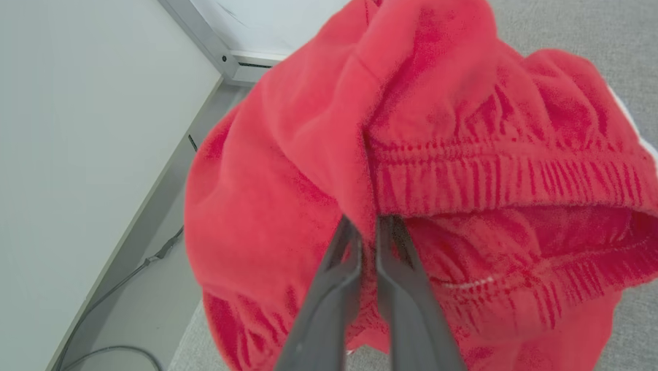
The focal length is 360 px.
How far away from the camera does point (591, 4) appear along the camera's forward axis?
0.211m

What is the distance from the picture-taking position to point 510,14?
9.23 inches

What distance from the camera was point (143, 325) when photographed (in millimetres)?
605

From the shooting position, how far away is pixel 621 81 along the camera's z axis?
177mm

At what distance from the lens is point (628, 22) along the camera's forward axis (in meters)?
0.193

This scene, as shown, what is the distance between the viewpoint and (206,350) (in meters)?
0.217
